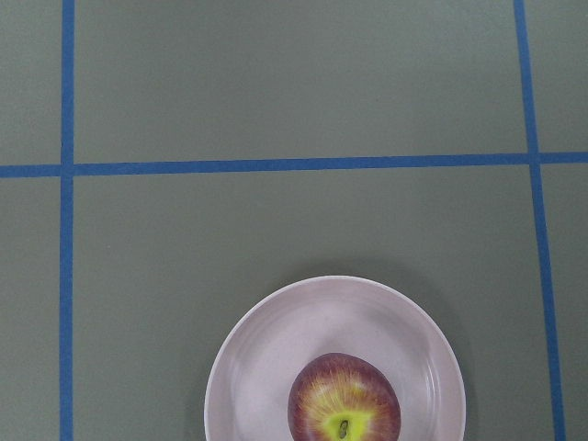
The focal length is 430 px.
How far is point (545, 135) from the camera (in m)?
0.384
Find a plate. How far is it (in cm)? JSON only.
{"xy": [347, 314], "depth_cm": 35.1}
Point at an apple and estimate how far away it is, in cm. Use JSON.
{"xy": [342, 399], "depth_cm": 27.8}
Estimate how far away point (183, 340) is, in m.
0.346
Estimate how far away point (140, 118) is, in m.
0.359
